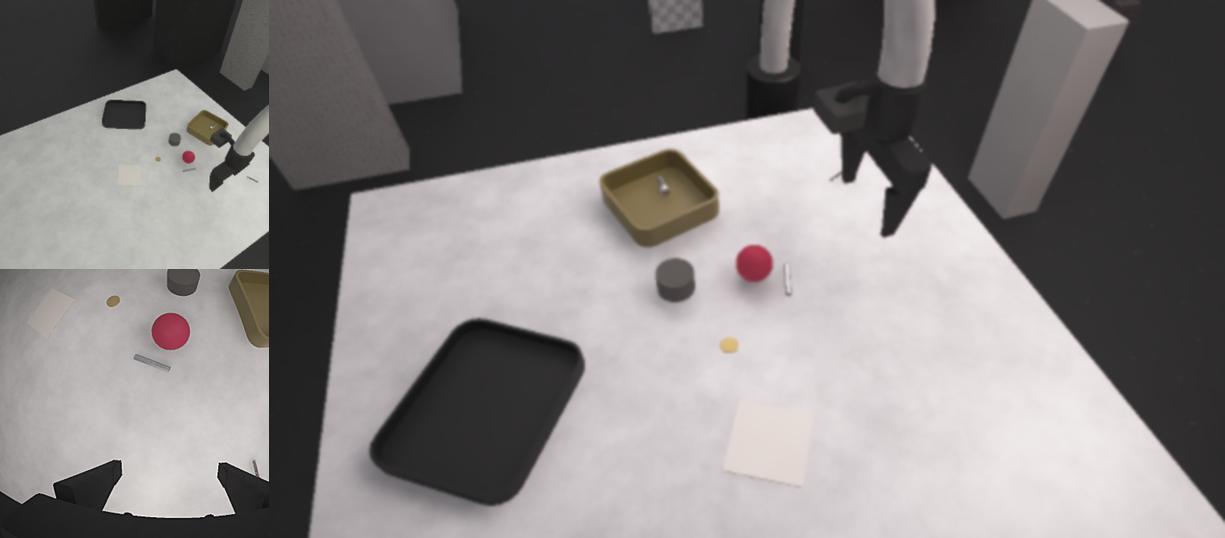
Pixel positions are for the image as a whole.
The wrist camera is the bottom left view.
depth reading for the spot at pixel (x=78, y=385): 22.3 centimeters
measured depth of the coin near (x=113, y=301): 21.2 centimeters
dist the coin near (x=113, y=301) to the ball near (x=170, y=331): 11.7 centimeters
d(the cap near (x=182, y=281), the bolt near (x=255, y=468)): 27.4 centimeters
